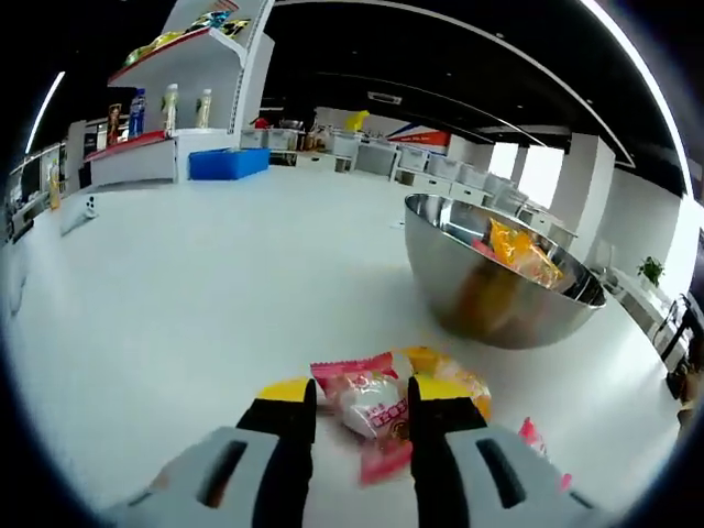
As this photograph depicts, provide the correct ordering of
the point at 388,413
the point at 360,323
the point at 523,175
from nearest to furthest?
the point at 388,413, the point at 360,323, the point at 523,175

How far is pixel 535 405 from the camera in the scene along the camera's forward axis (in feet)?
0.382

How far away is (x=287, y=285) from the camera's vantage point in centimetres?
20.3

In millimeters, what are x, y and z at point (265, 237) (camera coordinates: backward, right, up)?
(-281, -123, 40)

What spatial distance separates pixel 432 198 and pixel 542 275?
0.439 ft

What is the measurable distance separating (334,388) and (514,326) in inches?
4.07

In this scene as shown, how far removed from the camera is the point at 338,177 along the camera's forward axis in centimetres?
80.4

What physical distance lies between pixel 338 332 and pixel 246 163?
2.158 feet

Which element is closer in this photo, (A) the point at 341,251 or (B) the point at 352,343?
(B) the point at 352,343

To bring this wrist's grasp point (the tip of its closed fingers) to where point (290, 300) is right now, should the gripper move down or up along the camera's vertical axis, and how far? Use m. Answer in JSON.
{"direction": "up", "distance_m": 0.023}

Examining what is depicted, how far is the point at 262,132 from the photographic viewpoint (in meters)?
2.010

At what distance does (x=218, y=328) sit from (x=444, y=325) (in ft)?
0.606

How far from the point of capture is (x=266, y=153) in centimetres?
72.0

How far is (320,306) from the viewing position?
7.38 inches

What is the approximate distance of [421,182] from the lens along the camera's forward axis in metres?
2.115

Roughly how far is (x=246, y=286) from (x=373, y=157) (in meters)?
2.169

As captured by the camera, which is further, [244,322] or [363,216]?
[363,216]

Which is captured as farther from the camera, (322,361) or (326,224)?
(326,224)

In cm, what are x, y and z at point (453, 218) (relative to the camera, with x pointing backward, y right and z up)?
(-22.8, 9.9, 5.2)

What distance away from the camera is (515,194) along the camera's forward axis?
2.063 metres

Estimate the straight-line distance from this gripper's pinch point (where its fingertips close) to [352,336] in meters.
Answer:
0.040

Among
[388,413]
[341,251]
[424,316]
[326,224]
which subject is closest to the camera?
[388,413]

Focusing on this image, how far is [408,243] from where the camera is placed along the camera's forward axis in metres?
0.170

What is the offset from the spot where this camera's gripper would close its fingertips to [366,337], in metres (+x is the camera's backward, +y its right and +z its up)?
(-0.042, 0.007, -0.001)

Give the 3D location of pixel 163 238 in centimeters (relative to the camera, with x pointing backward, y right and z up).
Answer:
(-23.0, -27.0, 4.0)

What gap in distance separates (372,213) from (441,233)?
13.43 inches

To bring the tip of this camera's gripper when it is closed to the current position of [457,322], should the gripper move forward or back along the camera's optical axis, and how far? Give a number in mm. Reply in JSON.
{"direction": "forward", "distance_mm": 22}
